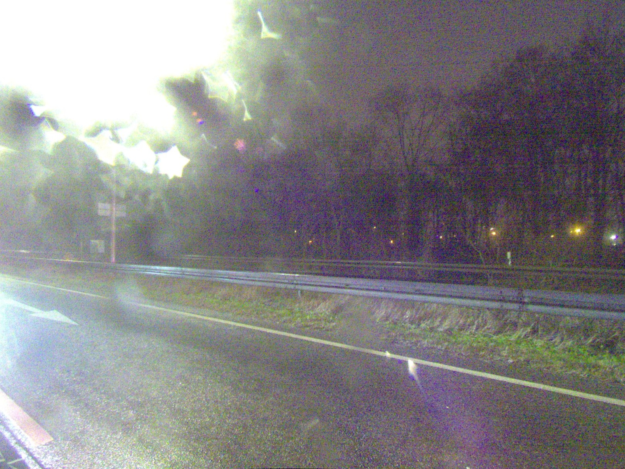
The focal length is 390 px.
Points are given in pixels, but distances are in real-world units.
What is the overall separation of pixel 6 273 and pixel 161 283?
13.0 m

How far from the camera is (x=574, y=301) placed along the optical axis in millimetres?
5015

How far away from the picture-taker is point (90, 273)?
1429 centimetres

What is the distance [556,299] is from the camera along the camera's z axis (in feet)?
16.8

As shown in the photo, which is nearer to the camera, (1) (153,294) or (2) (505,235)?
(1) (153,294)

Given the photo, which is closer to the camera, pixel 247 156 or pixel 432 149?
pixel 432 149

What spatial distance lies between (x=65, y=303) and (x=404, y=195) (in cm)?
3620

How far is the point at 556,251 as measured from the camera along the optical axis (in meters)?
16.7

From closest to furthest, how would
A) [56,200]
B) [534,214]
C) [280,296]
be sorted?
[280,296]
[534,214]
[56,200]

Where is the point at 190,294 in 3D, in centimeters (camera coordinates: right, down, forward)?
(-310, 147, 971)

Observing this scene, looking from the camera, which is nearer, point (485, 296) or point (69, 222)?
point (485, 296)

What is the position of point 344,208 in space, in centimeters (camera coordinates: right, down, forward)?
(204, -160, 2500)

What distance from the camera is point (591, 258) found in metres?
19.9

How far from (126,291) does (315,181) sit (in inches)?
612

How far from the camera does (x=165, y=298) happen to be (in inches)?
372

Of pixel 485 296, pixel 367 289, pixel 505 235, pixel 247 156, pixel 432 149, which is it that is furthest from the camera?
pixel 247 156

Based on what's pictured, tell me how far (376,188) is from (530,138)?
11657 millimetres

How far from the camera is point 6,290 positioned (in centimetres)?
1189

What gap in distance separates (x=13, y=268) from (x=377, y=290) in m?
21.5

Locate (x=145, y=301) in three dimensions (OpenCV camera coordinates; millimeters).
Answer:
(-4140, 1595, 9439)

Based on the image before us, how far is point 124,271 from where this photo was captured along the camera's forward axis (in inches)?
482

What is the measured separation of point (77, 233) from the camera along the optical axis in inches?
1749

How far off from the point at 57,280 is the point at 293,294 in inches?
422
